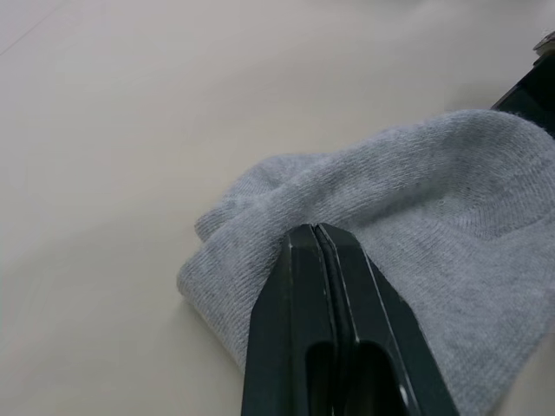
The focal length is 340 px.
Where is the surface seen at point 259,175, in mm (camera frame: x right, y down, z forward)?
(-6, -11, 117)

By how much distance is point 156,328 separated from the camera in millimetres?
105

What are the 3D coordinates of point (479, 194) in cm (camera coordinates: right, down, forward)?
(6.4, -0.4, 10.6)

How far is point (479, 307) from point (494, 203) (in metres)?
0.037

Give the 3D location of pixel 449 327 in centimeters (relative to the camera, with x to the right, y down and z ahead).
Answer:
(4.1, 2.8, 7.9)

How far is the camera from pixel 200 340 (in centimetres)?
10.1

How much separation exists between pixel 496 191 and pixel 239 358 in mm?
90

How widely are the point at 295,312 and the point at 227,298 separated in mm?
33

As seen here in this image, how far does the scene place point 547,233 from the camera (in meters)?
0.092

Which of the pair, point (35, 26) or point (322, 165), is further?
point (35, 26)

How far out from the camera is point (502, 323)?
7.8cm

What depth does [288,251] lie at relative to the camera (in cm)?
7.3

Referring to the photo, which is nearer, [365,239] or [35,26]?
[365,239]

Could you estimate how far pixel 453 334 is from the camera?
0.077 metres

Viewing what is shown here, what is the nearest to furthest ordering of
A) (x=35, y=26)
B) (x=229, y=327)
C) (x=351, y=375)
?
(x=351, y=375)
(x=229, y=327)
(x=35, y=26)

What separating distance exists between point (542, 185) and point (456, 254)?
0.105ft

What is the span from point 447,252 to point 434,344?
0.031 meters

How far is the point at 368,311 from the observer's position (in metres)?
0.061

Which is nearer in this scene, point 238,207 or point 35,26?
point 238,207

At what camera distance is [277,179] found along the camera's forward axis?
4.43 inches

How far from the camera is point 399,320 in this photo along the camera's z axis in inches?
2.42

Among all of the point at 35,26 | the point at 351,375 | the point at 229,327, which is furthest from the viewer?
the point at 35,26
